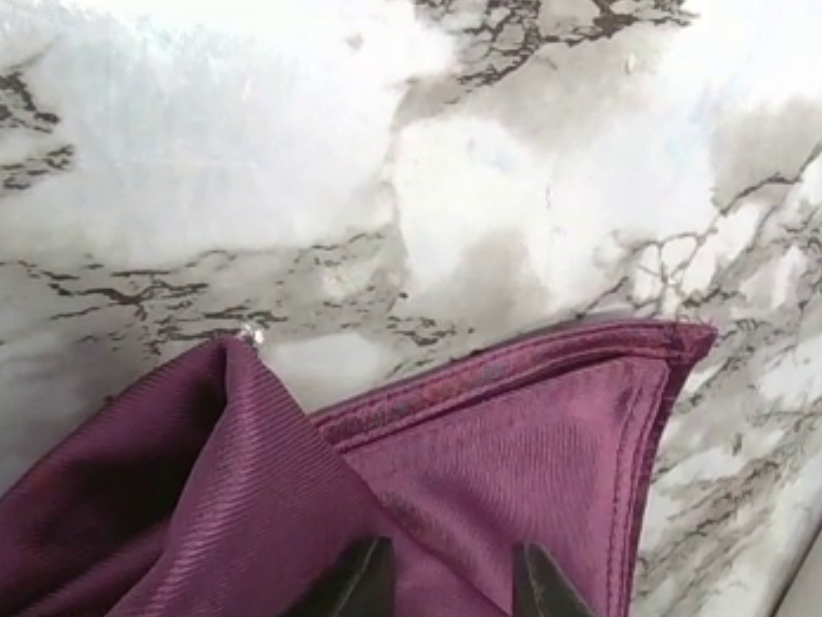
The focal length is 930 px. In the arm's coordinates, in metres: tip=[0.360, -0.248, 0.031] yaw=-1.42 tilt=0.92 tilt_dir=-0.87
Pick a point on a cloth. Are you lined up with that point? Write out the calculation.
Cloth: pixel (185, 516)
Spot straight below the gripper: (400, 538)
Offset right in the image ≈ -0.043 m
Offset up in the image ≈ 0.026 m
Image right, in the arm's axes = (cos(yaw), sin(yaw)) = (cos(-1.42), sin(-1.42)) = (0.150, -0.989)
Image up, in the arm's axes = (-sin(yaw), cos(yaw)) = (0.989, 0.150)
Move = offset right × image right + offset up × image up = -0.043 × (0.150, -0.989) + 0.026 × (0.989, 0.150) = (0.019, 0.046) m
Target = tip + move = (0.360, -0.248) + (0.019, 0.046) = (0.379, -0.202) m
Distance to move = √(0.019² + 0.046²) = 0.050 m
Lined up (within 0.02 m)? 0.050 ≥ 0.02, so no
